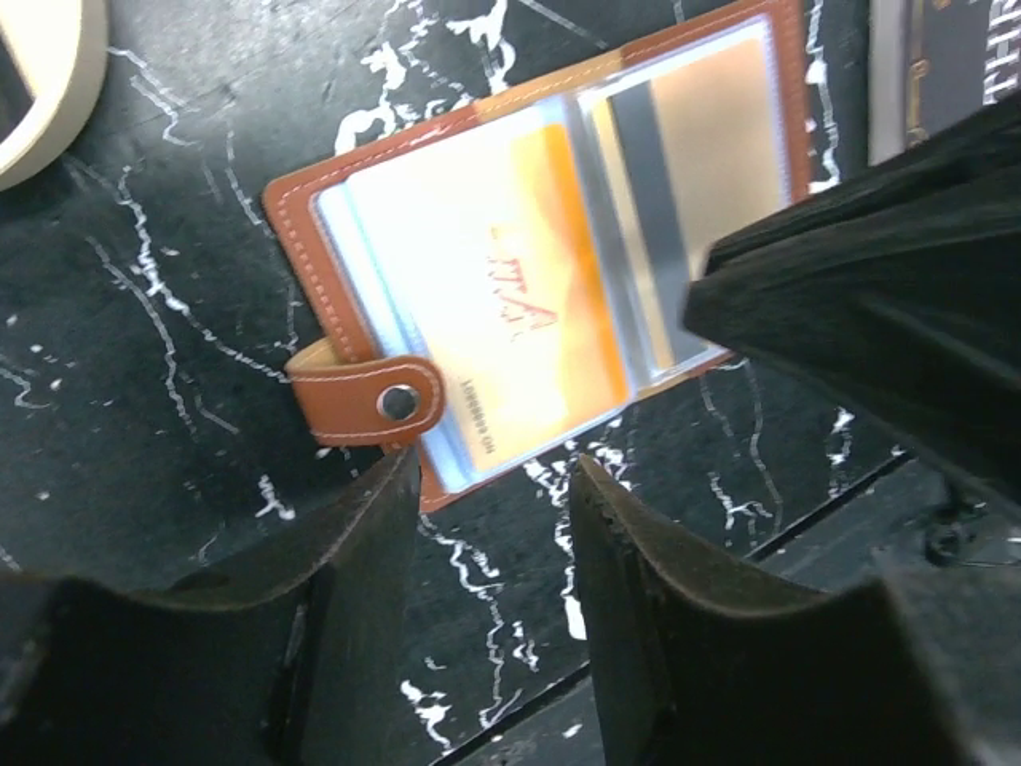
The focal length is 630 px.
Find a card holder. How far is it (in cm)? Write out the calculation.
Position in the image: (490, 331)
Endpoints: (505, 92), (626, 403)
Size in the image = √((626 − 505)² + (403 − 92)²) = 334 px
Real size ≈ 9.8 cm
Distance = focal length × real size / size in the image = 630 × 9.8 / 334 = 18.5 cm
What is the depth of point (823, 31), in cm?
19.5
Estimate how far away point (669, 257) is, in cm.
18.8
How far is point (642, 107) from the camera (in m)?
0.169
